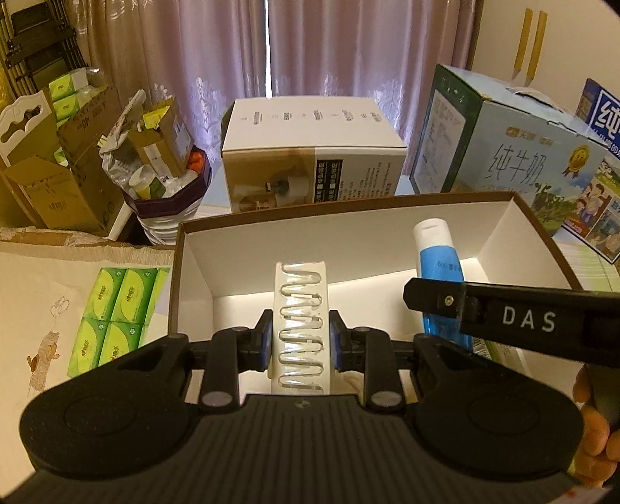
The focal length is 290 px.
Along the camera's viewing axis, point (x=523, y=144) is 24.1 centimetres out.
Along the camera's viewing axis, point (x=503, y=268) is 28.6 centimetres out.
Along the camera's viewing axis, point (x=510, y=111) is 21.4 centimetres out.
